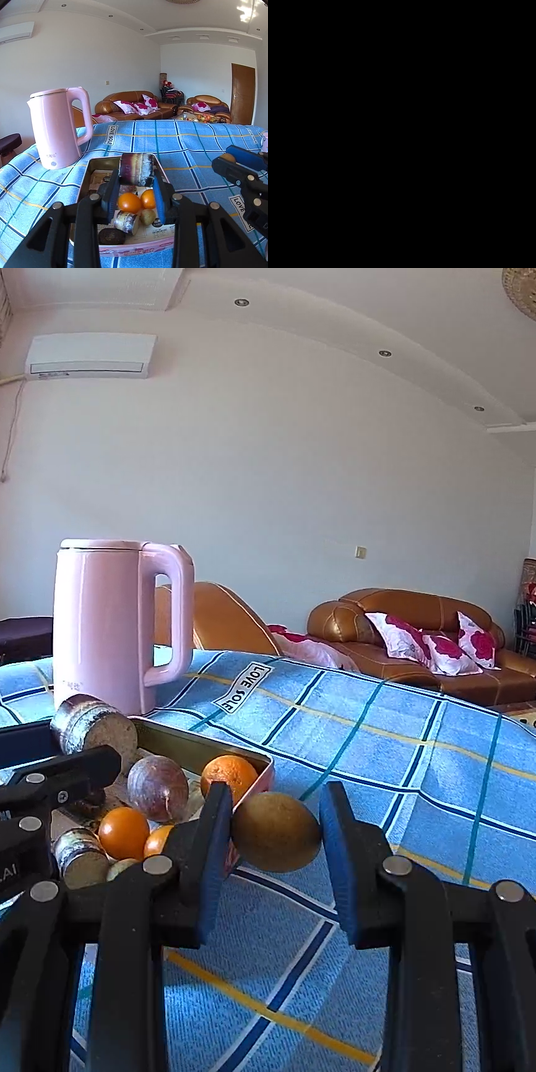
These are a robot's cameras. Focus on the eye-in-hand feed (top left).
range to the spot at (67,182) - 24.3 cm.
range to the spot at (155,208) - 18.2 cm.
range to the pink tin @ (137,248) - 9.7 cm.
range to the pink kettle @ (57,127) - 28.5 cm.
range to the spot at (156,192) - 9.0 cm.
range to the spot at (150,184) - 10.4 cm.
